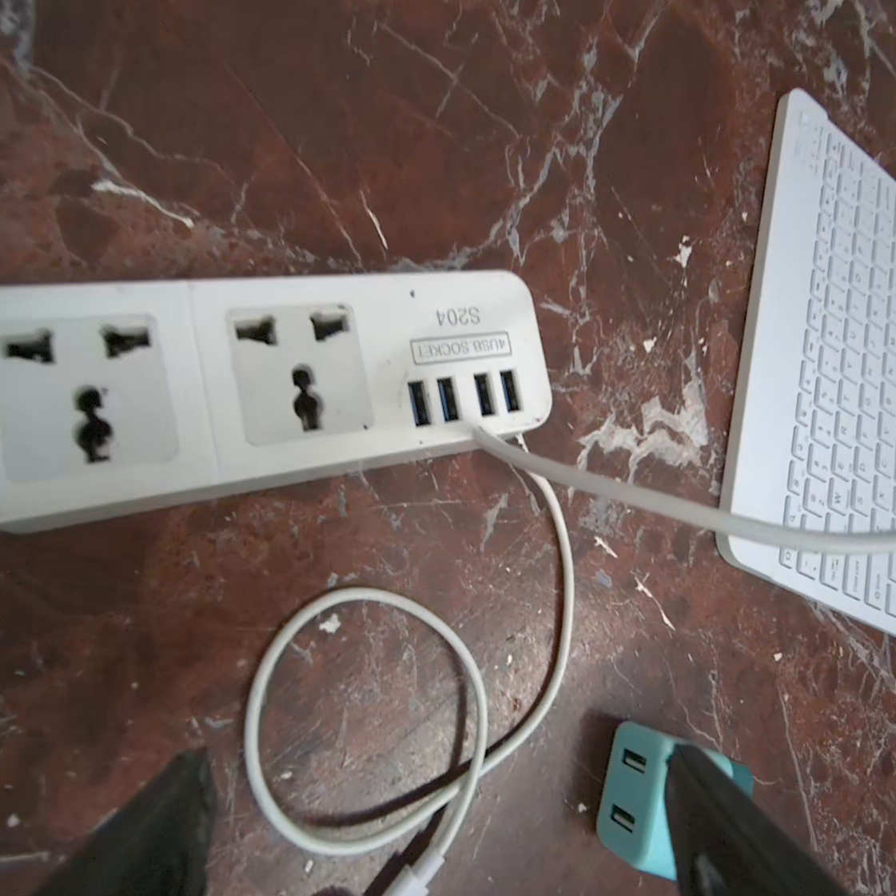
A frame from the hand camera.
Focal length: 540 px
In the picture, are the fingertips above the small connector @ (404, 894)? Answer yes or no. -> yes
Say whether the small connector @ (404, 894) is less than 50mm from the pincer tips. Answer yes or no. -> no
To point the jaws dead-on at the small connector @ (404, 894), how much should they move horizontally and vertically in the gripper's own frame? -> 10mm left, then 90mm down
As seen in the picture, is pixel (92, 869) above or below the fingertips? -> below
